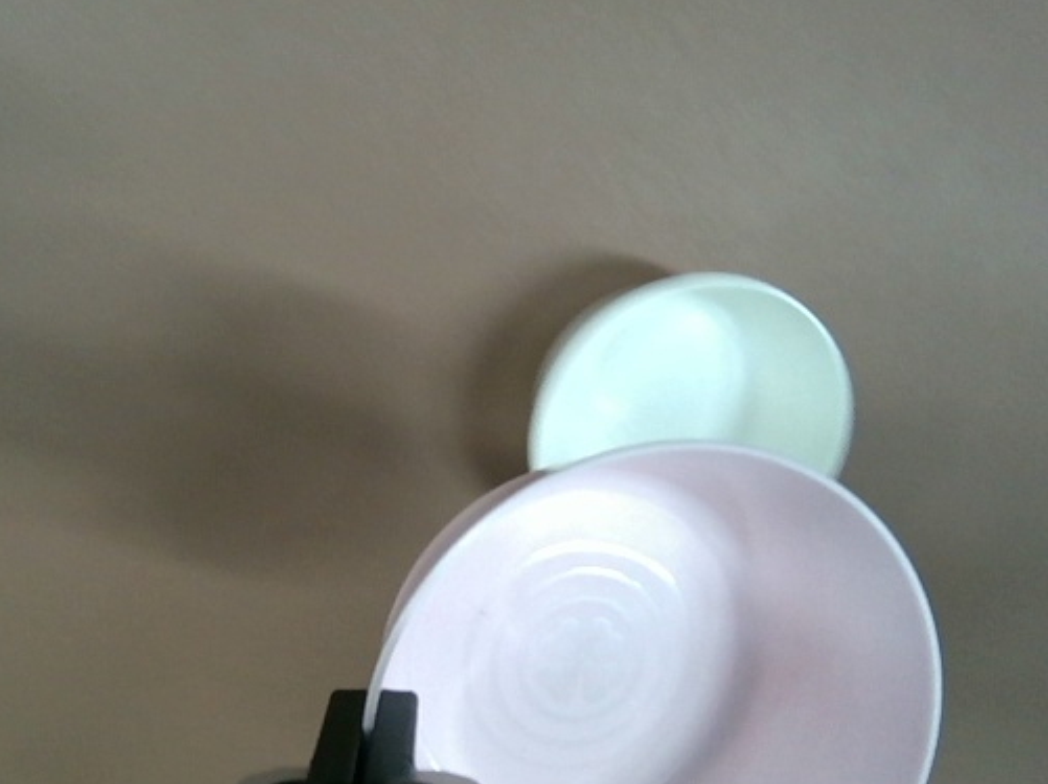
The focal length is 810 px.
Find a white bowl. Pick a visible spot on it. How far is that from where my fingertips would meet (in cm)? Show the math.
Where the fingertips would meet: at (371, 771), depth ~ 16.4 cm
White bowl: at (691, 369), depth ~ 30.9 cm
Ahead = object depth - fingertip depth = 30.9 - 16.4 = 14.5 cm
Right of the fingertips ~ 11.3 cm
Down from the fingertips ~ -9.9 cm
Distance = sqrt(ahead**2 + right**2 + down**2) = sqrt(14.5**2 + 11.3**2 + (-9.9)**2) = 20.9 cm
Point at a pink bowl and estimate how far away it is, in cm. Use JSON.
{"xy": [691, 678], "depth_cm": 19.3}
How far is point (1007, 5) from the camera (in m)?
0.29
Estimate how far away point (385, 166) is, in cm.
28.7
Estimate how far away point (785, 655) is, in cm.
18.3
